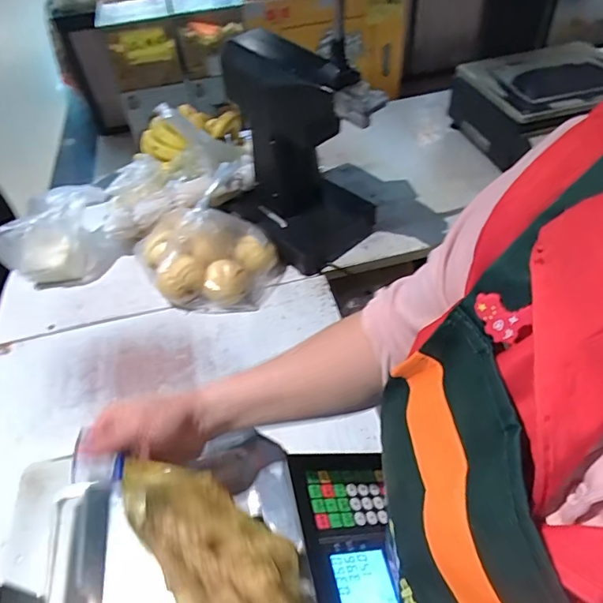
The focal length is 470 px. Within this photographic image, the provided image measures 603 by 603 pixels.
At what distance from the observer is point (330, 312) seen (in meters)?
0.868

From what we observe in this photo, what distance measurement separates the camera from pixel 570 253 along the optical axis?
235 millimetres

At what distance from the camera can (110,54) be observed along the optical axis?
226.0 centimetres

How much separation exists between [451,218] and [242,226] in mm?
433

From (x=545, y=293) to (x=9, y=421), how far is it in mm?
802

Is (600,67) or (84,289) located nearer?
(84,289)

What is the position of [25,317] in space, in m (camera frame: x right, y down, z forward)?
(-0.524, 0.031, 0.900)

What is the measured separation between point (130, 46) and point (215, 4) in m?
0.434

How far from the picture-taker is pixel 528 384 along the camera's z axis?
245 millimetres

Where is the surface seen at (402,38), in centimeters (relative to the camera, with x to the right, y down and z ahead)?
(50.8, -132.8, 239.1)

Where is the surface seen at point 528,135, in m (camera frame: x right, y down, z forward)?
(0.460, -0.337, 0.961)

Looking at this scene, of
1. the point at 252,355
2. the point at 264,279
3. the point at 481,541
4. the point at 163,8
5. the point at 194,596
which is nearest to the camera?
the point at 481,541

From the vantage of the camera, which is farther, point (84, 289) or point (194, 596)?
point (84, 289)

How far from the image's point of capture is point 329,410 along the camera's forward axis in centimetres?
47.4

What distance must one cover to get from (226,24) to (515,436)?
2.451 metres

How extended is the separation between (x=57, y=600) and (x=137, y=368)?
1.370ft

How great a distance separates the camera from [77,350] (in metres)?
0.845

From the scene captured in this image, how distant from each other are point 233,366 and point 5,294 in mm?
478

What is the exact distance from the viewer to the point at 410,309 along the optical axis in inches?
15.72

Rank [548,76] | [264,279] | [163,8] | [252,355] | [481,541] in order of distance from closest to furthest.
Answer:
[481,541]
[252,355]
[264,279]
[548,76]
[163,8]

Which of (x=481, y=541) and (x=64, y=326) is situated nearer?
(x=481, y=541)

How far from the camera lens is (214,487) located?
42.8 cm

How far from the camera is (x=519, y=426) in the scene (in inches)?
9.51
